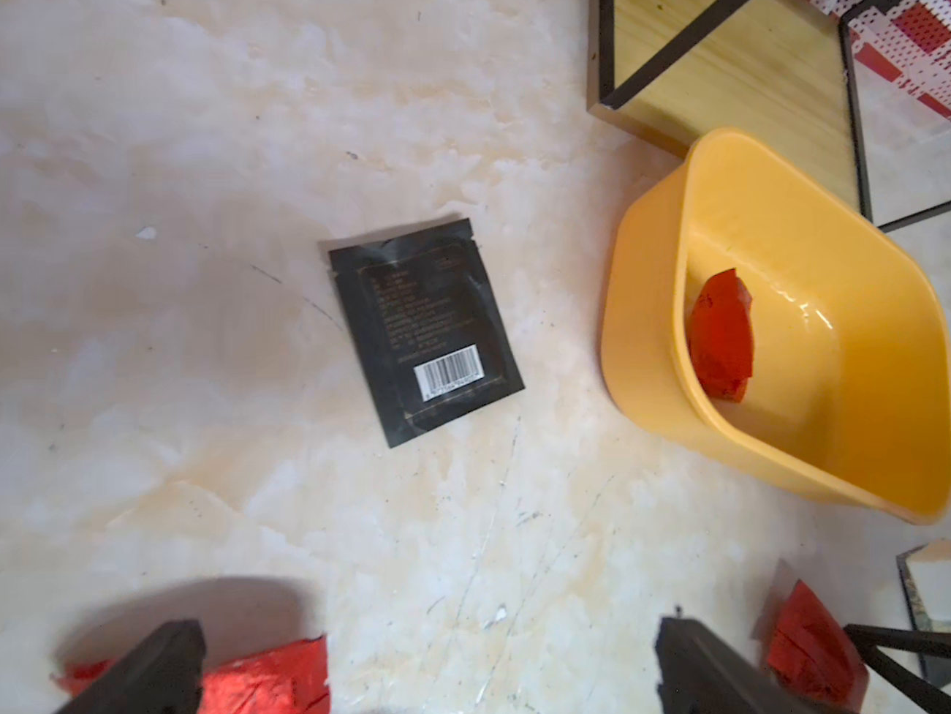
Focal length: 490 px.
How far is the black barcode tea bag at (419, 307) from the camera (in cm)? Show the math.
Physical span ≈ 9.0 cm
Opposite edges: (394, 230), (455, 418)
Span in pixels = sqrt((455 - 394)^2 + (418 - 230)^2) = 198 px
Depth = focal length * physical span / span in pixels = 490 * 9.0 / 198 = 22.3 cm
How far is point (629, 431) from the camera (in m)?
0.287
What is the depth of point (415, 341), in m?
0.234
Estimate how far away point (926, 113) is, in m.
0.529
